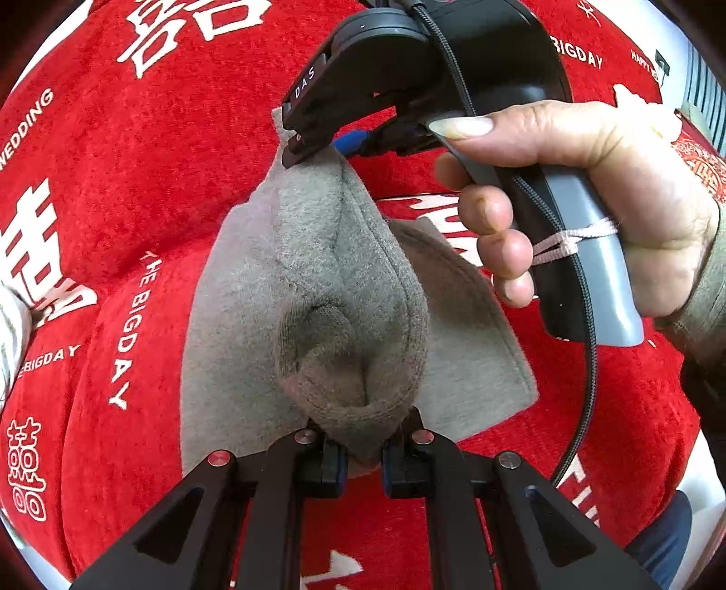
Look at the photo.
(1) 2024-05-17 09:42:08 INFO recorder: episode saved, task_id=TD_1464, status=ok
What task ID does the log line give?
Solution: The task ID in the log line is TD_1464.
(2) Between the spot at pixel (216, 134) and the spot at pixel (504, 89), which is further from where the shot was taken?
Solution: spot at pixel (216, 134)
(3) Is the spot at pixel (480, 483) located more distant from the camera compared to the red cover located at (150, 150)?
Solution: no
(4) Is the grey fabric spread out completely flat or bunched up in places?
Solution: It is bunched up in places, with a raised fold in the middle.
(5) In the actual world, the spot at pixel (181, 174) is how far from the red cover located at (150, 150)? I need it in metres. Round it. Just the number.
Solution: 0.06
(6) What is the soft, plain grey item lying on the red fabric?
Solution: It is a grey cloth that looks like a towel.
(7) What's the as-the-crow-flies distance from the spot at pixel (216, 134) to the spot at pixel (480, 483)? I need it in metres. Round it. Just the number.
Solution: 0.38
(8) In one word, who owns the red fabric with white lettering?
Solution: Unknown
